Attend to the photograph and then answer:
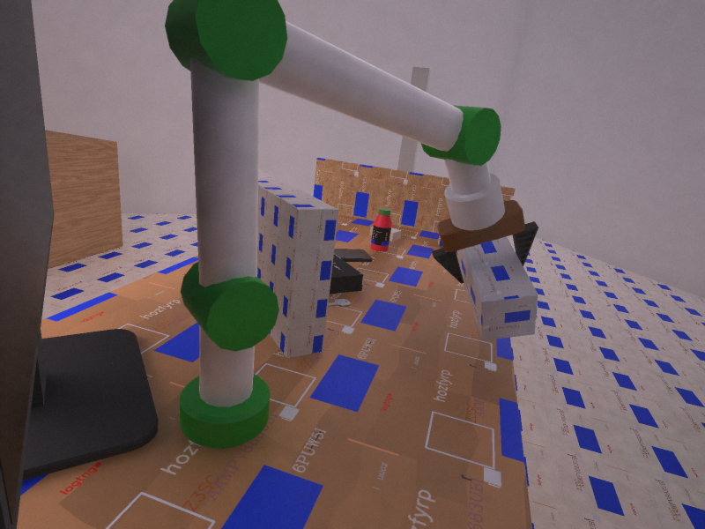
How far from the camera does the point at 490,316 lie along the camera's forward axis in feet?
1.853

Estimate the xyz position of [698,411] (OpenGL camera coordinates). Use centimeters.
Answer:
(142.0, -60.2, -175.0)

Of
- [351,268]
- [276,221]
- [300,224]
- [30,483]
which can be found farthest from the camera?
[351,268]

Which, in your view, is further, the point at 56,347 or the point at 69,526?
the point at 56,347

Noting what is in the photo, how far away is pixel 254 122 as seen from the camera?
12.74 inches

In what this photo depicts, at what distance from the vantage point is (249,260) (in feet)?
1.175

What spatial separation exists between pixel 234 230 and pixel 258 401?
17.1cm

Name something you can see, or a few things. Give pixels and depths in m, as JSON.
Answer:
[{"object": "box", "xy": [498, 290], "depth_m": 0.562}, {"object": "bottle", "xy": [382, 230], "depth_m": 1.027}]

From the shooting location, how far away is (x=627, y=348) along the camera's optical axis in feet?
7.309

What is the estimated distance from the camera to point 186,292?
0.379 m

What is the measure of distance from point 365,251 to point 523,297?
49.7 centimetres

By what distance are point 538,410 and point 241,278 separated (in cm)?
159.4

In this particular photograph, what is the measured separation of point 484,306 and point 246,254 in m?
0.334

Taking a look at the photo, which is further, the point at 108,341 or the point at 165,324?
the point at 165,324

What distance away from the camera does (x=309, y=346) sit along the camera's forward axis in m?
0.556

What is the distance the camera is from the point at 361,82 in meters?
0.369

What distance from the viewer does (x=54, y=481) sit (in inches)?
13.31

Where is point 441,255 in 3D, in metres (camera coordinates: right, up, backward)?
(0.127, 0.013, -0.605)
